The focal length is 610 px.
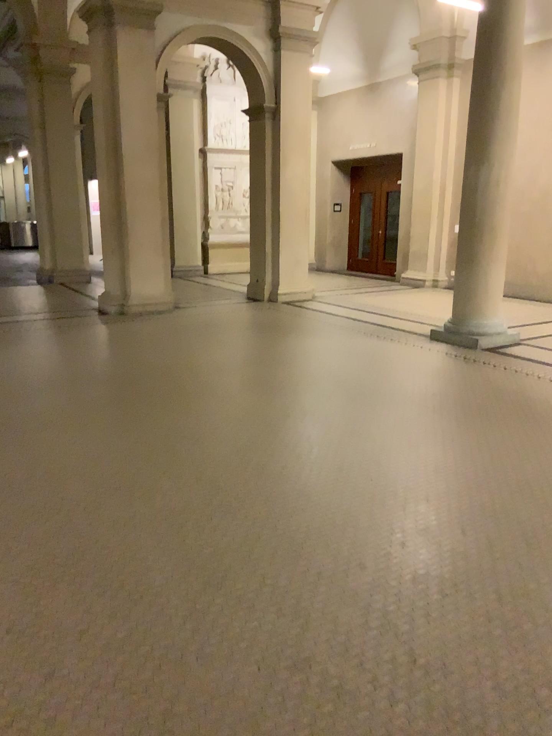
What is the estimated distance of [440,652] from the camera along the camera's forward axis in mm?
2135

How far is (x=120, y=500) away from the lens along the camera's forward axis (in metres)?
3.23

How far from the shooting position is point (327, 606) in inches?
93.7

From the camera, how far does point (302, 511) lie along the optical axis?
123 inches

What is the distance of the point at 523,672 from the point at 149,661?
49.6 inches

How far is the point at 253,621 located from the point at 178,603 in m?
0.31

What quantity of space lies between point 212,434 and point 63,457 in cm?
97

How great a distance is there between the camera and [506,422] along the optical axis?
14.5 feet

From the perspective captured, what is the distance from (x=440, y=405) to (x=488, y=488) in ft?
4.73

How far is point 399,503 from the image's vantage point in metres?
3.21

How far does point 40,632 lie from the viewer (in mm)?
2217

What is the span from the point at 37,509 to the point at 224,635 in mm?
1402

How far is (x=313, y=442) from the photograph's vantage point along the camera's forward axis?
4020 mm

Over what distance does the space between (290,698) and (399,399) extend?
10.5 feet

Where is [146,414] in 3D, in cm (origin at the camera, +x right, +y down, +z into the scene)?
(-95, 40, 453)

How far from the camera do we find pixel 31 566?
2625 mm

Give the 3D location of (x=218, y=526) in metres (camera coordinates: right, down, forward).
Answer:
(-0.27, 0.81, 2.98)

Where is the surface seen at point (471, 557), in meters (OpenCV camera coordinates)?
(0.87, 0.88, 2.71)
